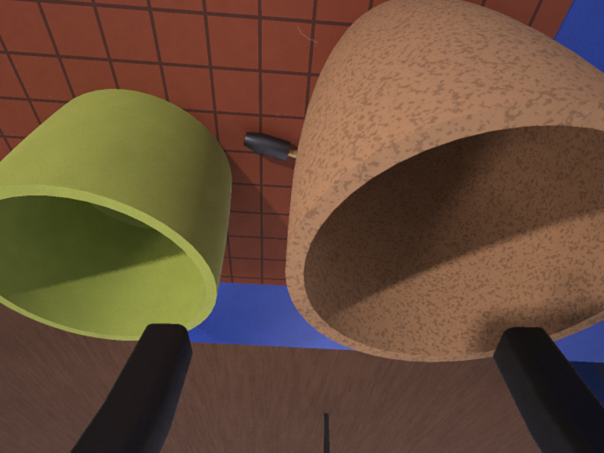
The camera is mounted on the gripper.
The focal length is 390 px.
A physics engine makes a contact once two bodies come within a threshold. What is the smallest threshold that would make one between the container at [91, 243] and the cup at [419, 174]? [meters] 0.043
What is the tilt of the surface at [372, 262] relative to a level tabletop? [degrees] 86
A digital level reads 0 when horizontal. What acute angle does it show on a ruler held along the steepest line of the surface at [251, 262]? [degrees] 0
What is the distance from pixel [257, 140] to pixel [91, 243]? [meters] 0.113
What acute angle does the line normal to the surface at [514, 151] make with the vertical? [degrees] 81
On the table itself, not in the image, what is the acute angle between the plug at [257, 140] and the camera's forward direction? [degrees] 71
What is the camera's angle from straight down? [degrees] 46
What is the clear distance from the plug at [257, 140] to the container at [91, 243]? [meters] 0.013
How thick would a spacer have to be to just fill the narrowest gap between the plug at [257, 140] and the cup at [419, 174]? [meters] 0.017
